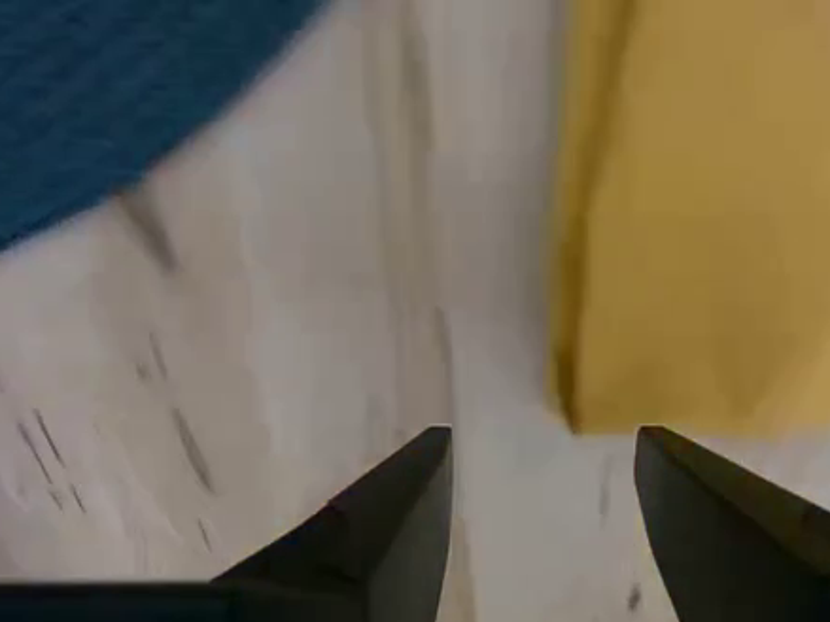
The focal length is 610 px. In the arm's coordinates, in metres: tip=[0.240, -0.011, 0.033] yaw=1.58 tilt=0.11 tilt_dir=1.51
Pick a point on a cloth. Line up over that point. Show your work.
Cloth: at (819, 208)
Spot straight below the gripper: (513, 361)
Error right in the image: about 0.070 m
Error up in the image: about 0.035 m
Image right, in the arm's axes = (cos(yaw), sin(yaw)) = (cos(1.58), sin(1.58)) = (-0.009, 1.000)
Image up, in the arm's axes = (-sin(yaw), cos(yaw)) = (-1.000, -0.009)
Move = error right * image right + error up * image up = 0.070 * (-0.009, 1.000) + 0.035 * (-1.000, -0.009) = (-0.036, 0.070) m
Target = tip + move = (0.240, -0.011) + (-0.036, 0.070) = (0.204, 0.059) m
Length of the move = sqrt((-0.036)^2 + 0.070^2) = 0.079 m
Lined up before moving (within 0.02 m)? 0.079 >= 0.02, so no
